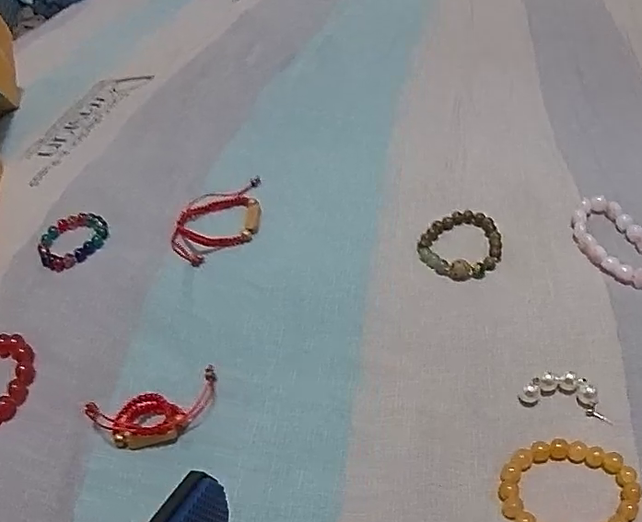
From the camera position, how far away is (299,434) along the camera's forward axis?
284 mm

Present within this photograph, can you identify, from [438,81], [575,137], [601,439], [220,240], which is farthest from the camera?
[438,81]

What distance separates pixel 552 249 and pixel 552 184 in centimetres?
8.2

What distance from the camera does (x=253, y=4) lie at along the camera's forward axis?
0.901 meters

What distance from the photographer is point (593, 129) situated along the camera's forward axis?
0.481m

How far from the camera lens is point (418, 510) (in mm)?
243

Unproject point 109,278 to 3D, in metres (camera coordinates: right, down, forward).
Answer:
(-0.155, 0.009, 0.392)

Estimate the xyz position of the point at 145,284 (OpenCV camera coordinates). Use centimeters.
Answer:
(-12.3, 1.4, 38.3)

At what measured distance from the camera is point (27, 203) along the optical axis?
0.494m

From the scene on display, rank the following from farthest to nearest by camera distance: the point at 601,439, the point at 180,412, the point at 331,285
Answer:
the point at 331,285, the point at 180,412, the point at 601,439

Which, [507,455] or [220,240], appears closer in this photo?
[507,455]

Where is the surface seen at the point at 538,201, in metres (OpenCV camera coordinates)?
(0.158, -0.046, 0.396)

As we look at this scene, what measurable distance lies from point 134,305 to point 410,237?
0.629ft

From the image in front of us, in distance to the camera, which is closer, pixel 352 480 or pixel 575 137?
pixel 352 480

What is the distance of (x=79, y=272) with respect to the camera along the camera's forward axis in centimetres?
40.3

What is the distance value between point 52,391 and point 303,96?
15.39 inches

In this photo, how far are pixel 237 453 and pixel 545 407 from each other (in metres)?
0.163

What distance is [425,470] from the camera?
25.8 cm

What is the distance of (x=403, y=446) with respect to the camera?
270mm

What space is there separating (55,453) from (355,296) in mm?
207

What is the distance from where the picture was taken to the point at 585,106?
0.522 metres

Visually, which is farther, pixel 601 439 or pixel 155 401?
pixel 155 401

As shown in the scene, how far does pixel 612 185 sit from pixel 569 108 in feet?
0.487
